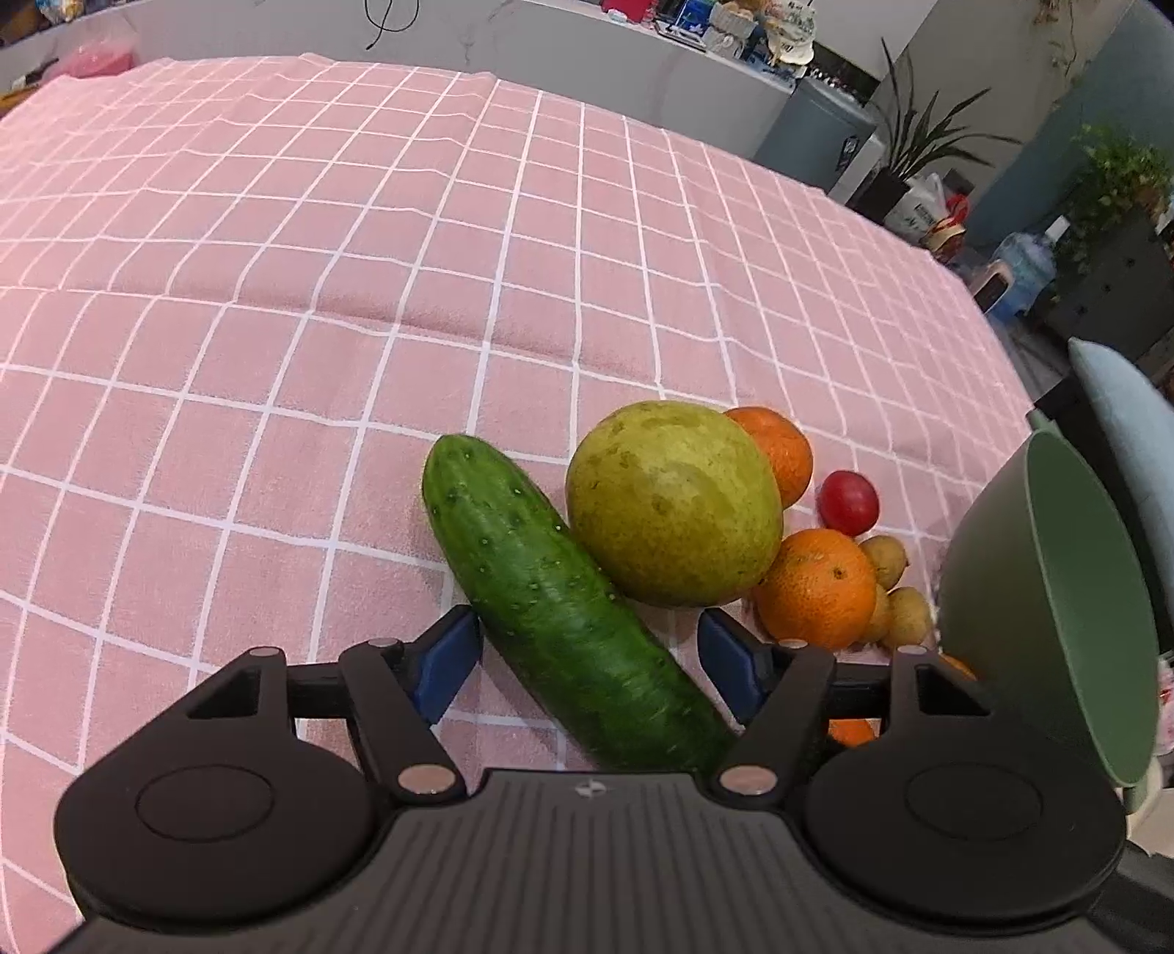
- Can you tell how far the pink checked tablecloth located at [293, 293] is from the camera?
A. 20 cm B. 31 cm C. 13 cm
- A.
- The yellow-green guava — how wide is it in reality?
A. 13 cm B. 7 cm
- B.
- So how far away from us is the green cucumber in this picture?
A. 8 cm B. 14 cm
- B.
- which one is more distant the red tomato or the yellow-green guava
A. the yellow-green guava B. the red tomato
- B.
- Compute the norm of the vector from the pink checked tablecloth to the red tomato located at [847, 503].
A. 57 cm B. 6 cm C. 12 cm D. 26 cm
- D.
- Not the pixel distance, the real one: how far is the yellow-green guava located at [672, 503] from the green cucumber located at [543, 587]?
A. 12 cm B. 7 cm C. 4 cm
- C.
